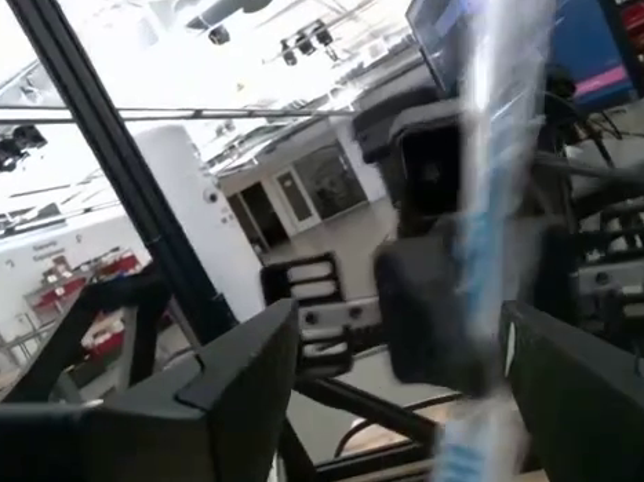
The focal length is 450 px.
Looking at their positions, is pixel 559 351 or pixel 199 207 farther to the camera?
pixel 199 207

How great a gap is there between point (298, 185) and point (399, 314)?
15.979ft

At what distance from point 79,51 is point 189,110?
4.26 meters

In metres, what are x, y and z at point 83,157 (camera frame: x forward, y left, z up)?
(4.495, 2.288, 0.805)

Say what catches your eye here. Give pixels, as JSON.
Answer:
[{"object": "stick", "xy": [488, 198]}]

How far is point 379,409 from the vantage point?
0.48 metres

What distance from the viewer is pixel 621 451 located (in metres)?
0.06

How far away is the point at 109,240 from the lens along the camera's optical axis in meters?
4.70

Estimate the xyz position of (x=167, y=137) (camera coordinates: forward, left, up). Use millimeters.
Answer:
(4307, 1431, 973)

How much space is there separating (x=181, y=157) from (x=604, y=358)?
453.1cm

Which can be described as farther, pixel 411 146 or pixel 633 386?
pixel 411 146

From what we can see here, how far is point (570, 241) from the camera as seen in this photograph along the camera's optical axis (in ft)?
0.56

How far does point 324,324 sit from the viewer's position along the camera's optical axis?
0.20 metres

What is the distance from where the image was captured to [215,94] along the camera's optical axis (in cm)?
453.7

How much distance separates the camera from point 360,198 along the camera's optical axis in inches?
201.41

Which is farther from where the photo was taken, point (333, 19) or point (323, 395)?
point (333, 19)

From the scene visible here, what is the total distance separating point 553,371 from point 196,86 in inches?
186.76

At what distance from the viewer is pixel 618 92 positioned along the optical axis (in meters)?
0.60
